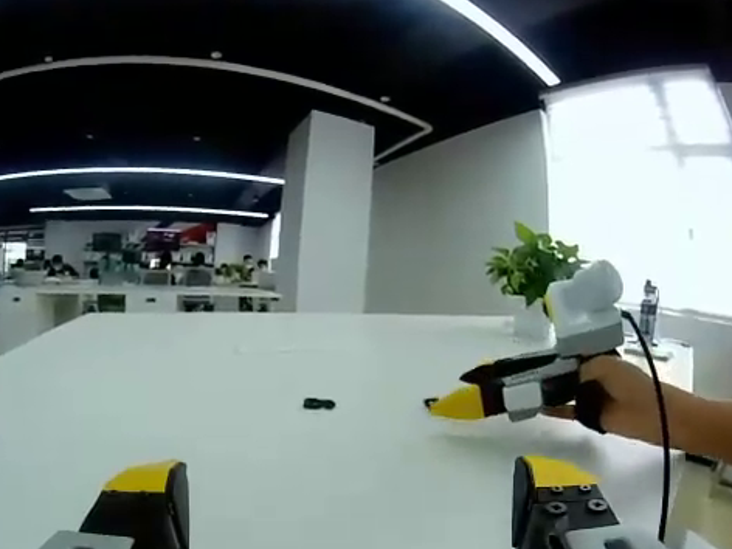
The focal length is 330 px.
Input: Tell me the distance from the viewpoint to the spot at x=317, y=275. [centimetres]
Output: 302.5 centimetres
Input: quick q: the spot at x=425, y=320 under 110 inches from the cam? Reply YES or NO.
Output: YES
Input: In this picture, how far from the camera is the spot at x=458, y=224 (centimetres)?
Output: 305.4 centimetres
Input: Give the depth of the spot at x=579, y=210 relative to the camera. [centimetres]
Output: 214.1 centimetres
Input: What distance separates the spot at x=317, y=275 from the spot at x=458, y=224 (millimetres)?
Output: 1426 millimetres
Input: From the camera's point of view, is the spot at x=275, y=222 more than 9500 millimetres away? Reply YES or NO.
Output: NO
